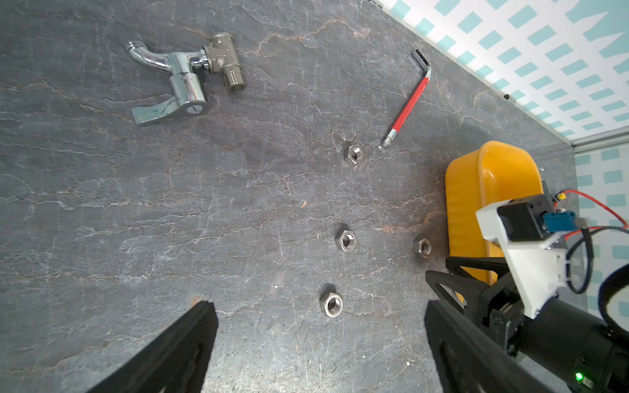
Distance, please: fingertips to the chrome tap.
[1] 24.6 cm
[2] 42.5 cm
[1] 24.6 cm
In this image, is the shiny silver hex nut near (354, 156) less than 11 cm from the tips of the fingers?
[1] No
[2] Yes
[1] No
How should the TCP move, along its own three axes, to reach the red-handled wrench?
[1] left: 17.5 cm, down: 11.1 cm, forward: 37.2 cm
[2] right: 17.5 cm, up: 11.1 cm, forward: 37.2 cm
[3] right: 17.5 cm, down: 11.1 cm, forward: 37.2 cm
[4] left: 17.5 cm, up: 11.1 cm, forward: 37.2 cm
[2] right: 17.5 cm, up: 11.1 cm, forward: 37.2 cm
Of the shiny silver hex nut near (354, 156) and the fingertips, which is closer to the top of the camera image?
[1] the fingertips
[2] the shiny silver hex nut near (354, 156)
[2] the shiny silver hex nut near (354, 156)
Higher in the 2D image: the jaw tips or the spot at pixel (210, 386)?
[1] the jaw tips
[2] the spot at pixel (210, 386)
[1] the jaw tips
